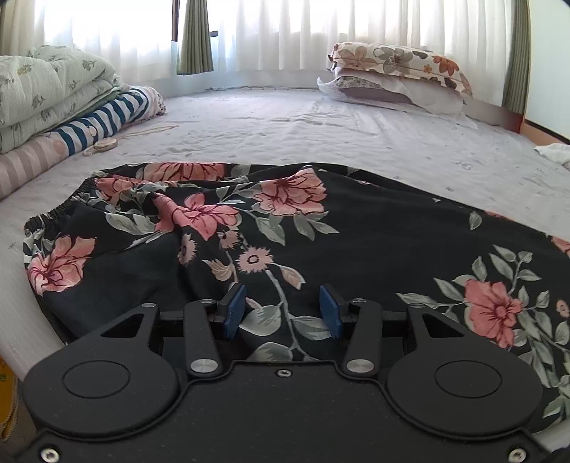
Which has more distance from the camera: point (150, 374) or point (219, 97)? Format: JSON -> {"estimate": "point (219, 97)"}
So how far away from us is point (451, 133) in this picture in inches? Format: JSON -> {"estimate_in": 29.8}
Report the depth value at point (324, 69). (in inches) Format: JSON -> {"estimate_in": 57.7}
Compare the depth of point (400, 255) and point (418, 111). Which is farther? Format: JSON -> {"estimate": "point (418, 111)"}
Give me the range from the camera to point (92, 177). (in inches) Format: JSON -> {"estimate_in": 10.9}
